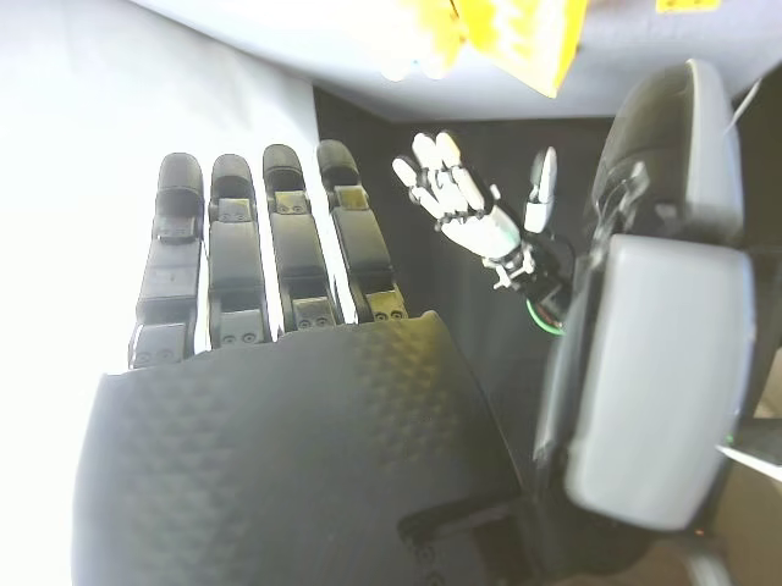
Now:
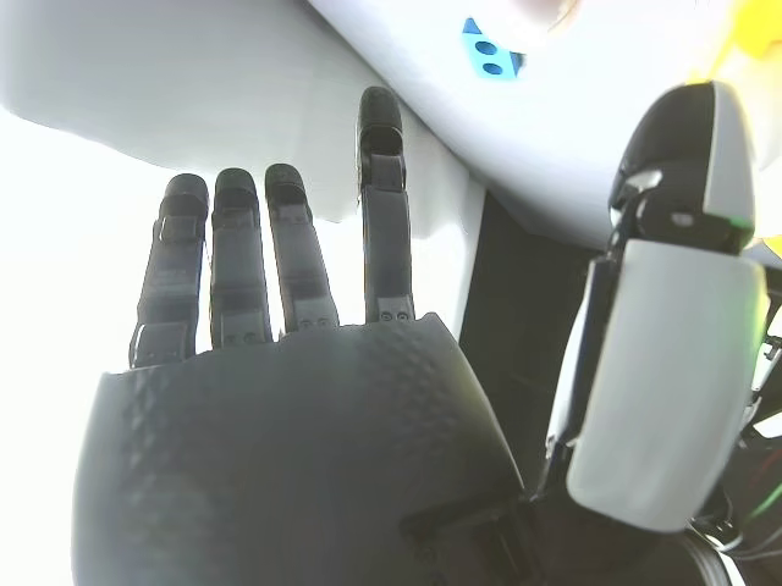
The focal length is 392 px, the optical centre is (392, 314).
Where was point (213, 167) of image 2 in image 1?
[13, 65]
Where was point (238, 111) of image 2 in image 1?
[18, 13]
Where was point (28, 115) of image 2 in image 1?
out of view
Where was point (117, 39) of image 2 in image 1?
out of view
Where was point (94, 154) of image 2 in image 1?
out of view
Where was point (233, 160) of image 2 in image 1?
[30, 56]
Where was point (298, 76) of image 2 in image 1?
out of view
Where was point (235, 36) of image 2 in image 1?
out of view
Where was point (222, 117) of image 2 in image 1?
out of view
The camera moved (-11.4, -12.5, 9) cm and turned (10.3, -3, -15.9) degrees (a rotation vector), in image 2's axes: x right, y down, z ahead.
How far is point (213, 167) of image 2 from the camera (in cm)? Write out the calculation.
Match in image 1: (13, 65)
Lens distortion: too large to triangulate
Estimated depth ≈ 25.4 cm
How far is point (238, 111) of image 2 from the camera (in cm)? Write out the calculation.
Match in image 1: (18, 13)
Lens distortion: too large to triangulate
Estimated depth ≈ 26.0 cm
